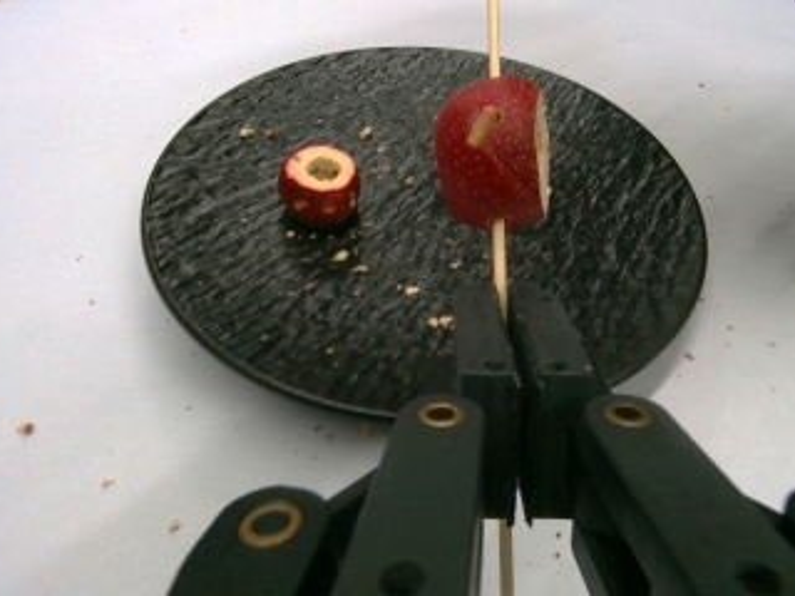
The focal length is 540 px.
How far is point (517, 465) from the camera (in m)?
0.082
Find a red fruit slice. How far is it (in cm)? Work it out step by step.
Pixel: (493, 130)
Opposite edges: (491, 80), (491, 222)
Apparent span = 222 - 80 = 142 px
True span: about 2.4 cm
Distance = focal length * true span / apparent span = 540 * 2.4 / 142 = 9.1 cm
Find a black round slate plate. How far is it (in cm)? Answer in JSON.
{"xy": [309, 321], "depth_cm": 17.0}
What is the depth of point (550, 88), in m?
0.263
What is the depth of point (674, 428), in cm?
6.8
